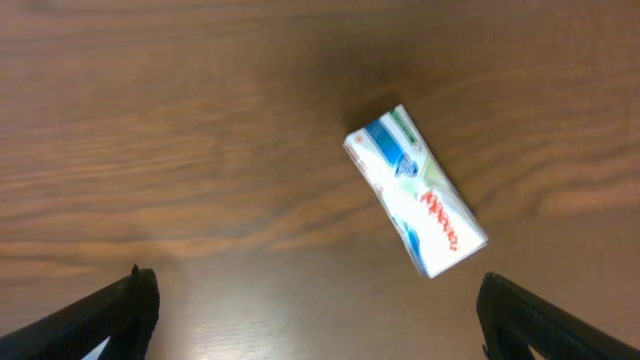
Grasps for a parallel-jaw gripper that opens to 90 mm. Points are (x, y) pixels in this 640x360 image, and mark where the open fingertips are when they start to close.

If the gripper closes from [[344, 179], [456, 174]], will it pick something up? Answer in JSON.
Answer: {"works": true}

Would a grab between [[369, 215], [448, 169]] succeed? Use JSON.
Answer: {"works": true}

